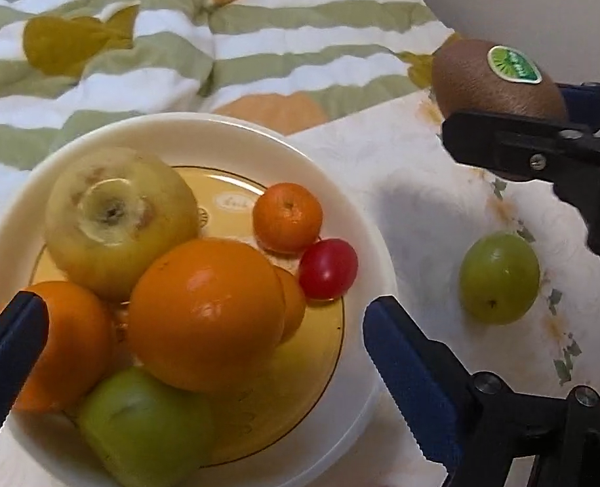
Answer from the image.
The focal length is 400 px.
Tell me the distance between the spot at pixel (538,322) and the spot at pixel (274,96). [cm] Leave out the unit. 38.9
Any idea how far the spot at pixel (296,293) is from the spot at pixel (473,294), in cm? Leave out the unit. 11.1
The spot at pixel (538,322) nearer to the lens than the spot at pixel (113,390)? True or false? false
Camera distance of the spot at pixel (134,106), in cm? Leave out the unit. 39.1
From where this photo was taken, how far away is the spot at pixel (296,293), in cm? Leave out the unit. 18.4
